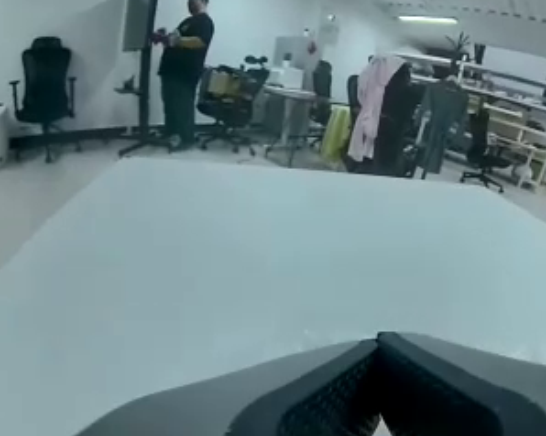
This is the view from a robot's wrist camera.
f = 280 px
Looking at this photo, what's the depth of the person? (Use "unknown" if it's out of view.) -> 2.482 metres.
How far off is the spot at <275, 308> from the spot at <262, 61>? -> 3.383 metres.
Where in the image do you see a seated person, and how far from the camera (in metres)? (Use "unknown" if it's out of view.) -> unknown
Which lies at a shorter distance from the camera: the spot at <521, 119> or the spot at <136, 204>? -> The spot at <136, 204>.
